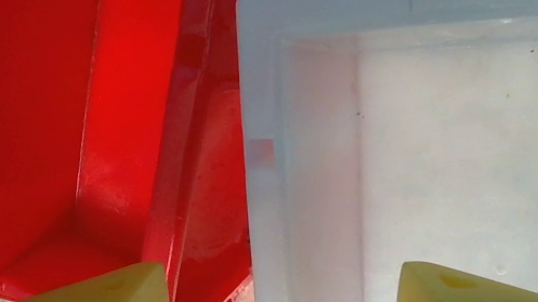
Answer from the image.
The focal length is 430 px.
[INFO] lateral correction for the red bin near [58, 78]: left
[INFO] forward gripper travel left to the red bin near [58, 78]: 11.1cm
